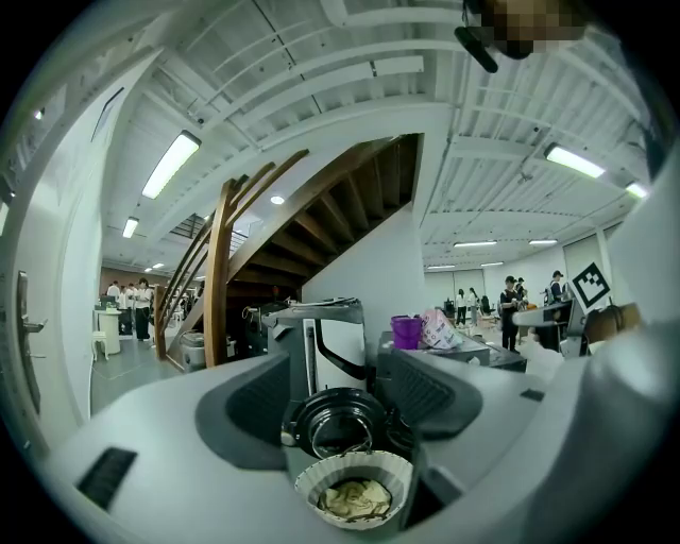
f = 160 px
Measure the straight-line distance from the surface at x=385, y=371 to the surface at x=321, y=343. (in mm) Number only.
405
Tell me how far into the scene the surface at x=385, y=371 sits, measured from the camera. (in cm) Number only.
71.5
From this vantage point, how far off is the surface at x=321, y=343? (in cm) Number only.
92.4
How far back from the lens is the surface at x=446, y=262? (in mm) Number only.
4233
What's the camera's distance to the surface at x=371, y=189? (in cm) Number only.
153.9
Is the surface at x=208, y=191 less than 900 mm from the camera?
No
